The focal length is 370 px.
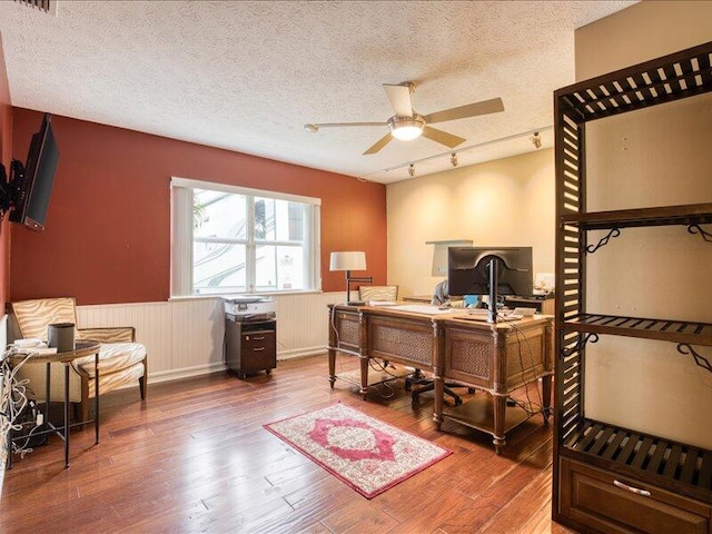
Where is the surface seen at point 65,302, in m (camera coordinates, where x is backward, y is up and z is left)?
(-3.43, -0.32, 2.67)

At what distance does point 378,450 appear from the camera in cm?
256

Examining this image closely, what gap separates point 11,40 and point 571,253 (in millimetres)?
3579

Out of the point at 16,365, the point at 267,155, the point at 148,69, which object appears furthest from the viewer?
the point at 267,155

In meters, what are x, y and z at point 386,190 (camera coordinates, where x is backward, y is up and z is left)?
(-6.48, 1.32, -0.53)

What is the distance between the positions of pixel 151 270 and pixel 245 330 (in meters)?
1.20

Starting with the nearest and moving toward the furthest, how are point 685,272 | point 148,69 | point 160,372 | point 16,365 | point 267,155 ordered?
point 685,272 → point 16,365 → point 148,69 → point 160,372 → point 267,155

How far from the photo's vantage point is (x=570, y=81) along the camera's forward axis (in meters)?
2.89

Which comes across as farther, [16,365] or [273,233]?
[273,233]

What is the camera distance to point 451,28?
2211 millimetres

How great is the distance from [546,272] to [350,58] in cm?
344

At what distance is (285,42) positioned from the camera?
92.9 inches

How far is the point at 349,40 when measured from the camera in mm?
2332

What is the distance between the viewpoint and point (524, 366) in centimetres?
276

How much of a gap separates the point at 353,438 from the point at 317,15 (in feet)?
9.01

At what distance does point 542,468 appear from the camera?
7.73 ft

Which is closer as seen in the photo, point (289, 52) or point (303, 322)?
point (289, 52)

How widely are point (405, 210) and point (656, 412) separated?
15.3ft

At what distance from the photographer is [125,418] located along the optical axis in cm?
313

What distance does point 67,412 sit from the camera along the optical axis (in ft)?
7.98

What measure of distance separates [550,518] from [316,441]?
150 cm

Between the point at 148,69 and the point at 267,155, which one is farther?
the point at 267,155

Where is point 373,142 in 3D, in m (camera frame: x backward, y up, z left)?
(-4.31, 1.43, -0.20)
